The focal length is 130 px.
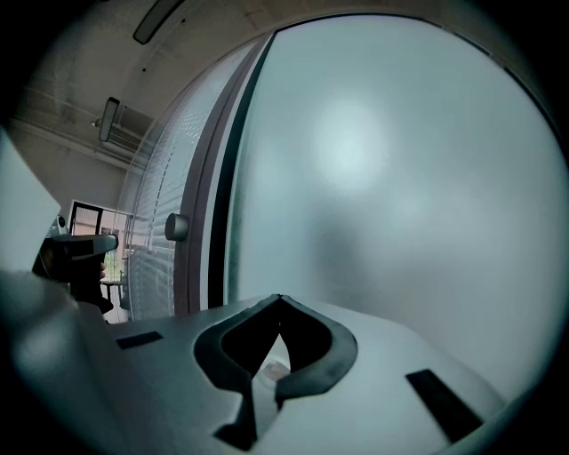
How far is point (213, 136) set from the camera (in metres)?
0.15

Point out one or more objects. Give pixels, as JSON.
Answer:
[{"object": "round knob", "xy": [176, 227]}]

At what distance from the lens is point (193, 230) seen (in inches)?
5.29

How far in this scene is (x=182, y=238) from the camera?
0.13 m
